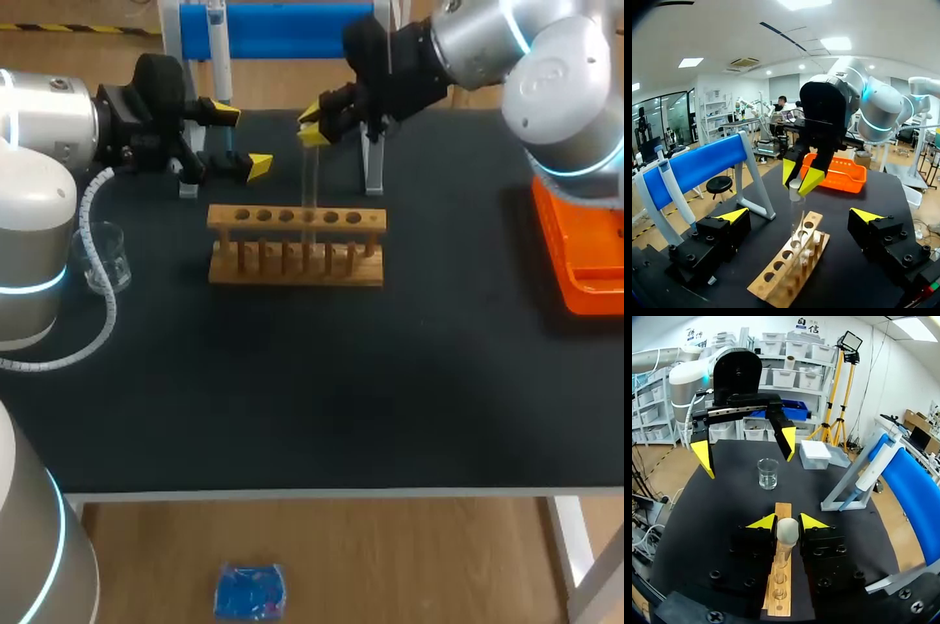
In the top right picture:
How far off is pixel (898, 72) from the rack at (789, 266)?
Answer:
5.05 m
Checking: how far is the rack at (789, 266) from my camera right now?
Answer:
0.18 m
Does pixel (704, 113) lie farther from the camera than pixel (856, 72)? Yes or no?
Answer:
yes
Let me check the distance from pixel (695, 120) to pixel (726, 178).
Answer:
4.68 m
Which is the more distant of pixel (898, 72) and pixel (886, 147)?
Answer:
pixel (898, 72)
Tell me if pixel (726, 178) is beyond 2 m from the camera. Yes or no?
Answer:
no
